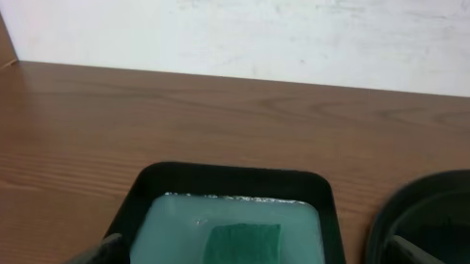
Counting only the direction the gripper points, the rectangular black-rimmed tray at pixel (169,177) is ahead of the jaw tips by 0.204 meters.
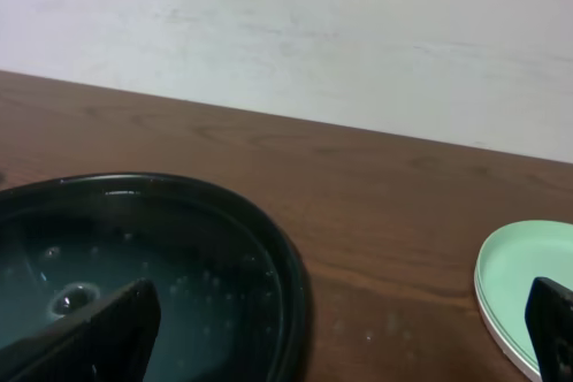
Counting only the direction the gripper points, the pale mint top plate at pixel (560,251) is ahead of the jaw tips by 0.223 meters.
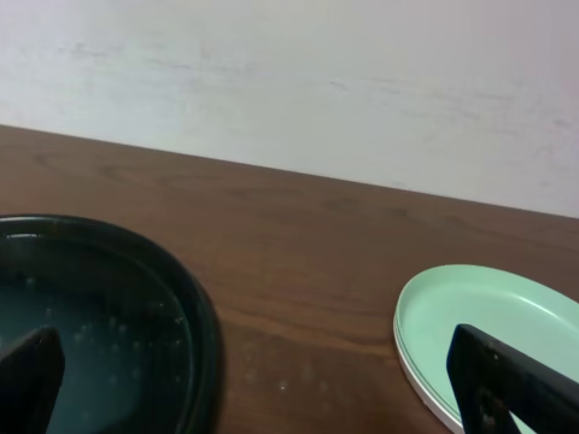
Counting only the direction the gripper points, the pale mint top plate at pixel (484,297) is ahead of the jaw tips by 0.223 meters.
